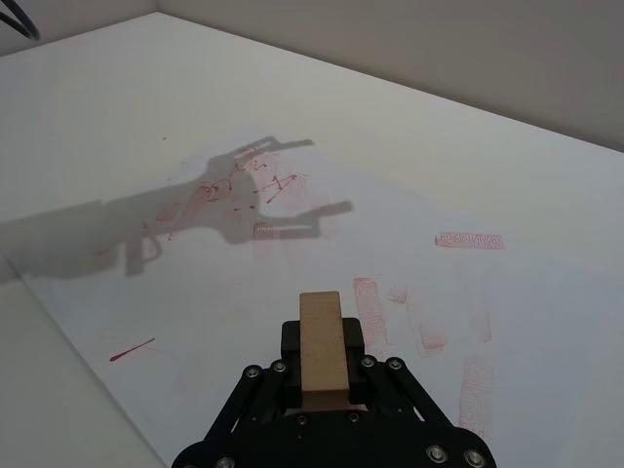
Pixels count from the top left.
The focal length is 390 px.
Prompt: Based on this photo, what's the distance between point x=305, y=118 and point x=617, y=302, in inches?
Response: 10.5 in

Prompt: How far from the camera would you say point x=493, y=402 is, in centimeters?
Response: 17.0 cm

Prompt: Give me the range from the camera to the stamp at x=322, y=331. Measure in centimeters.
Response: 15.4 cm

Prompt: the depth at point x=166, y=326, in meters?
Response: 0.208 m

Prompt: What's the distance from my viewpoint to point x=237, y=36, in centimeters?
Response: 50.7 cm

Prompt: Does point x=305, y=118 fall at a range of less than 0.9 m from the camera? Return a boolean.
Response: True

